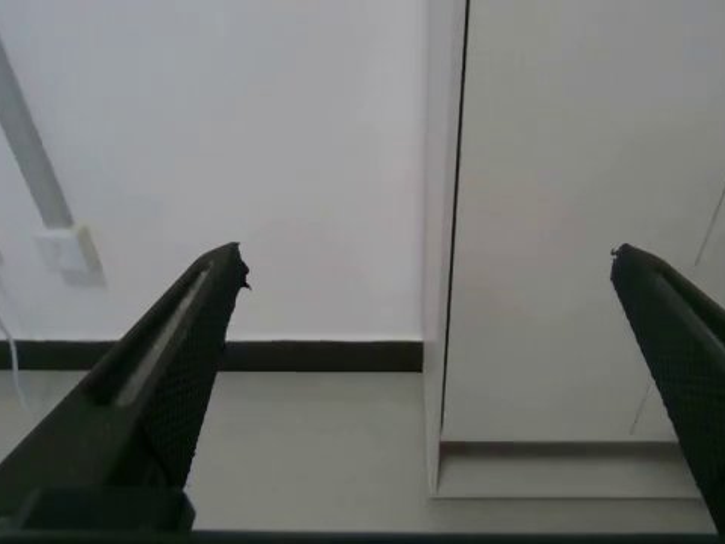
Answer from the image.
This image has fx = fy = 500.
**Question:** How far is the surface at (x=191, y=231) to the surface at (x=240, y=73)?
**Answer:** roughly 24 cm

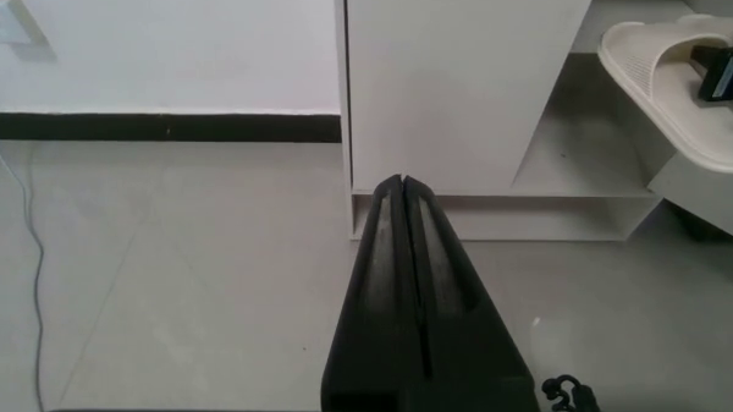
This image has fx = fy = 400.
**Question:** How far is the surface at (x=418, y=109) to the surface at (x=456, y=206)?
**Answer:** roughly 27 cm

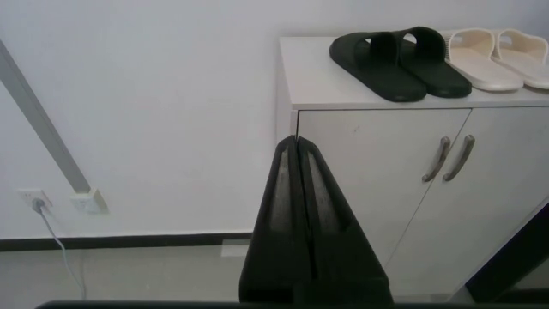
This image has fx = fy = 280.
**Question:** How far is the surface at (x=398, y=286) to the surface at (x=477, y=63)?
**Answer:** roughly 55 cm

